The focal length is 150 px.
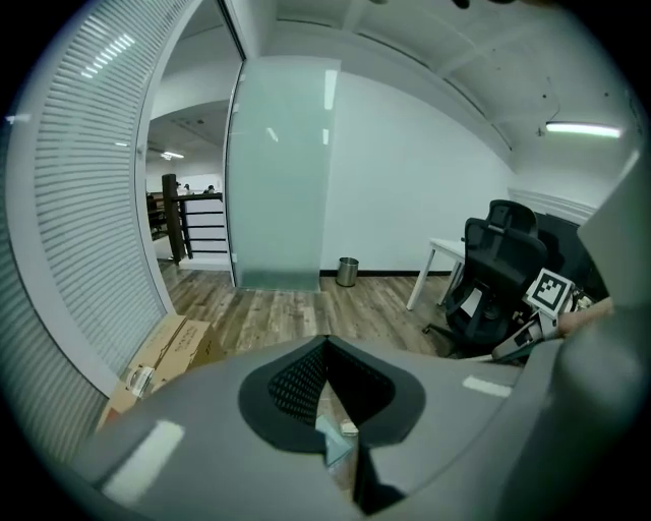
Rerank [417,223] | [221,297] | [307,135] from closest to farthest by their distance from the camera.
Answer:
[307,135] → [221,297] → [417,223]

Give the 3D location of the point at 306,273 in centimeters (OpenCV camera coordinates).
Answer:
(-18.9, 13.7, 157.1)

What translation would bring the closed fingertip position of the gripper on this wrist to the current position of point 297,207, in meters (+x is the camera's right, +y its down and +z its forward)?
(-0.257, -0.537, 1.226)

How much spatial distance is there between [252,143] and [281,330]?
156.7 centimetres

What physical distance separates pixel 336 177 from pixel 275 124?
0.786 meters

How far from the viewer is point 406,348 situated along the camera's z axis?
0.990 m

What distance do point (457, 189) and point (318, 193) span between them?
83.73 inches

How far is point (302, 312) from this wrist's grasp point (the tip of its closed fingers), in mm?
1272

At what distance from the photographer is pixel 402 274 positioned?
2.115 m

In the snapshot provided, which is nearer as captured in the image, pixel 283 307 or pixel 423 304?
pixel 283 307

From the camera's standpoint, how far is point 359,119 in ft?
4.261

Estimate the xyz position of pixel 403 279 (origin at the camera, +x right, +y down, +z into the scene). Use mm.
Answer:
(1136, 279, 2064)

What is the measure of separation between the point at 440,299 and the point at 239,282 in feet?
7.480

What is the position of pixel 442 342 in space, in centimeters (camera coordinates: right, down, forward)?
(100.6, 70.3, 101.8)

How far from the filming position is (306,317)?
1246 mm

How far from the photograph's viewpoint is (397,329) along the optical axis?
3.875ft

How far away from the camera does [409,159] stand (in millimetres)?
1525

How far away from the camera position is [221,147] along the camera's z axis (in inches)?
60.87

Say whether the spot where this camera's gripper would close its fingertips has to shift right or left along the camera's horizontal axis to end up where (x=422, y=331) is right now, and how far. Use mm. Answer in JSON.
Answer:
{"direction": "right", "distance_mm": 857}

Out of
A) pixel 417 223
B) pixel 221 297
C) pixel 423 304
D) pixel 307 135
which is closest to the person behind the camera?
pixel 307 135

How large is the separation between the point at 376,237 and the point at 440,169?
1361 millimetres

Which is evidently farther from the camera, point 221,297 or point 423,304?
point 423,304

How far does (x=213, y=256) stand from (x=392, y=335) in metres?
2.302

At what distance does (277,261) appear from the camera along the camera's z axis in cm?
148.5

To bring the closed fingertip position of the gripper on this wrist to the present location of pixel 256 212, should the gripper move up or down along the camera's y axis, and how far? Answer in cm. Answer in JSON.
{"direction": "up", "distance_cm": 49.1}

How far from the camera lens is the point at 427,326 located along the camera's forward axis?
112.2cm
